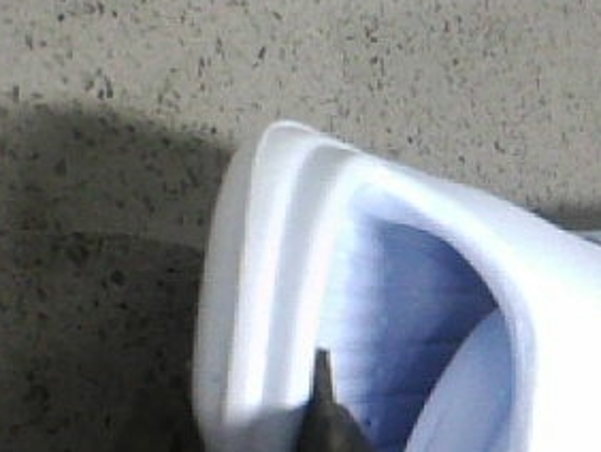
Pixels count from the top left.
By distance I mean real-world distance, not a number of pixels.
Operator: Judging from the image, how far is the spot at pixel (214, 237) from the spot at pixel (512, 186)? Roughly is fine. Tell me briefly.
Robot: roughly 185 mm
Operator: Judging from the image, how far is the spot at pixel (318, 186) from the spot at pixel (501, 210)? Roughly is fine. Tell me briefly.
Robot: roughly 41 mm
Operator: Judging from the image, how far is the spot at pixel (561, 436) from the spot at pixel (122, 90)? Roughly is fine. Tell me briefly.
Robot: roughly 93 mm
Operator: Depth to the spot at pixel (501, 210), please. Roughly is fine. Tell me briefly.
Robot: 159 mm from the camera.
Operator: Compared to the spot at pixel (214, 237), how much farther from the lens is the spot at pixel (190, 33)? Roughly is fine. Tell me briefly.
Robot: It's 74 mm farther away.
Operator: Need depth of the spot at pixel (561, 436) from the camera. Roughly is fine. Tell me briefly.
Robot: 152 mm from the camera.
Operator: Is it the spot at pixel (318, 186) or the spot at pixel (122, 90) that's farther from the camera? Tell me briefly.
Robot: The spot at pixel (122, 90) is further.
